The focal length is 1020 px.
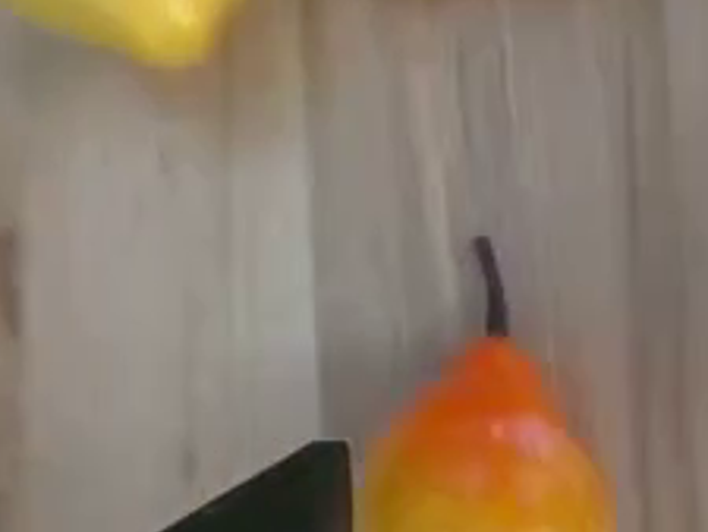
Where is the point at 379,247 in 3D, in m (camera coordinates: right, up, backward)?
(0.004, 0.003, -0.149)

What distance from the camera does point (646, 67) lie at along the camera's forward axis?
14.3 centimetres

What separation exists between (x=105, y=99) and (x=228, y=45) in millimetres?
20

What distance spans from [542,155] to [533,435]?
4.5 centimetres

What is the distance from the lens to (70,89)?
0.163 metres

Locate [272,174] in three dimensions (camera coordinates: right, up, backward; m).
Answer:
(-0.011, 0.013, -0.154)

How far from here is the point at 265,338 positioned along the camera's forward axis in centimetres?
15.1

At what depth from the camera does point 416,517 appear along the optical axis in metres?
0.120

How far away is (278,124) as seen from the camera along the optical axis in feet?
0.508

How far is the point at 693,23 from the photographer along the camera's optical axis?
142 millimetres

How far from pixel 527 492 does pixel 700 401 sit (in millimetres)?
35

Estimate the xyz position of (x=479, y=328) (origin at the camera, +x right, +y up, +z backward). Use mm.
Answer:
(18, -9, -144)

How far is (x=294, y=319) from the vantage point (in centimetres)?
15.1

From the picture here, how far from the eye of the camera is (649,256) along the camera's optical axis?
0.139 meters

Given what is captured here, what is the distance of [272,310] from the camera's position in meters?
0.151
